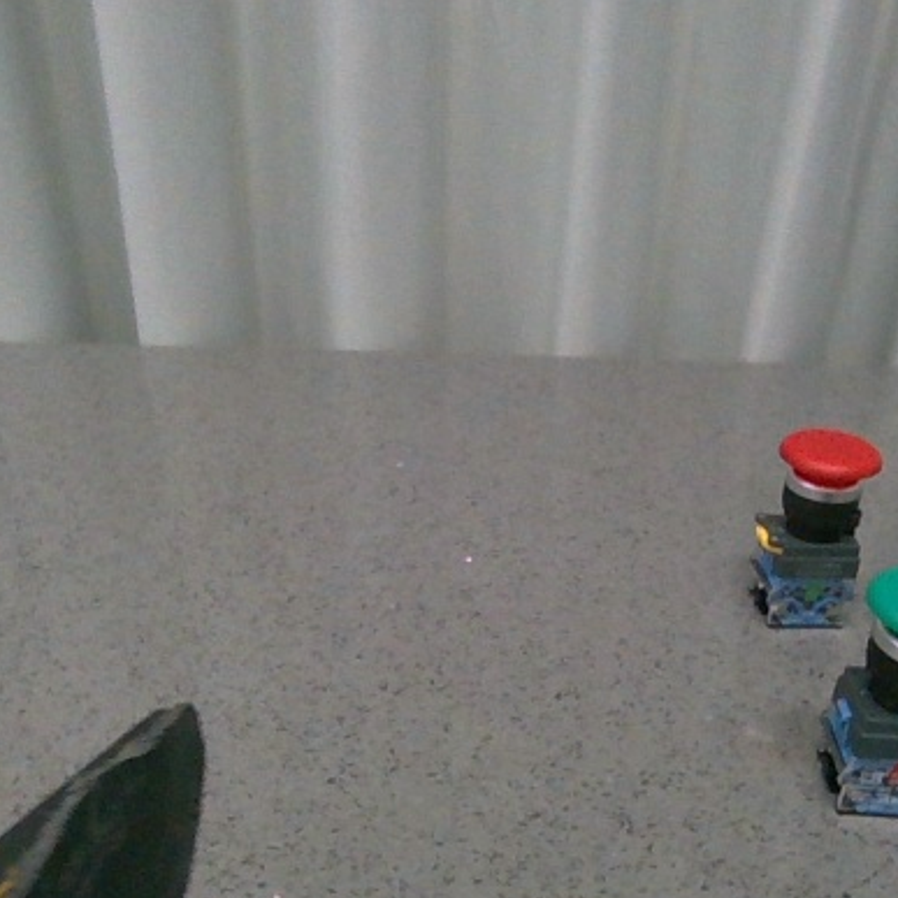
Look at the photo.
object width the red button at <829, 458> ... 0.035 metres
